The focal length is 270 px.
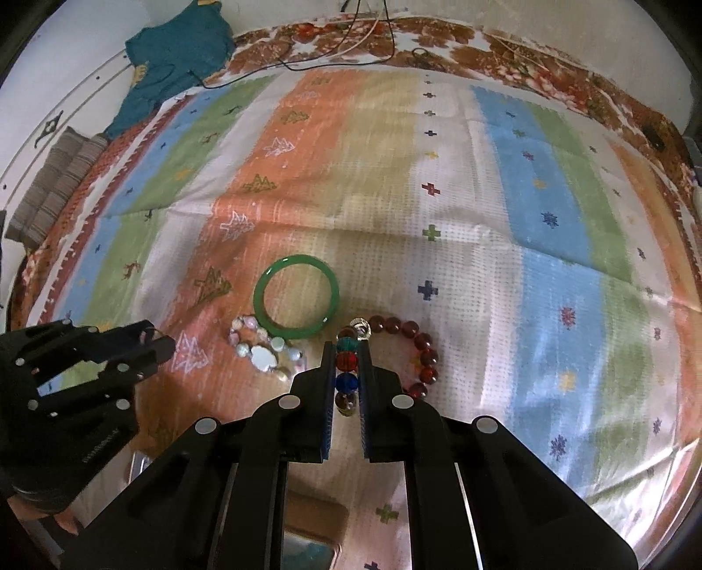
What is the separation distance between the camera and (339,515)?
13.9 cm

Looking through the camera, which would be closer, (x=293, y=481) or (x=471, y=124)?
(x=293, y=481)

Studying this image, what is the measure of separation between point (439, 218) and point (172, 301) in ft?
0.875

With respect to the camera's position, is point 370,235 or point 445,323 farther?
point 370,235

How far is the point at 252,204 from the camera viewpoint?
0.861 ft

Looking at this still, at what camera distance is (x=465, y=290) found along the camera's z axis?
0.668 feet

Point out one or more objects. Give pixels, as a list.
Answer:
- multicoloured bead bracelet (347, 360)
- dark red bead bracelet (420, 350)

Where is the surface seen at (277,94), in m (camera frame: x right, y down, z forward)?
(-0.128, -0.337, 0.373)

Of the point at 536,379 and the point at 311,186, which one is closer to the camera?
the point at 536,379

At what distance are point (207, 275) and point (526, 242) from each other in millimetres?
310

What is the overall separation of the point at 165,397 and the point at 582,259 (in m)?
0.427

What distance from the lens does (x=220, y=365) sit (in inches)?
7.78

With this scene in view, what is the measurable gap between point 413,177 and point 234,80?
1.727 feet

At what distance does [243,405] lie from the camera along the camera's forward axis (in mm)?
183

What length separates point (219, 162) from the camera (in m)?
0.306

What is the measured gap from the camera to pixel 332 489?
0.502 ft

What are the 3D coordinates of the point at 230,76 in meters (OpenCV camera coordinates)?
(-0.298, -0.523, 0.471)

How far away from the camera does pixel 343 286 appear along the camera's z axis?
21.9 centimetres
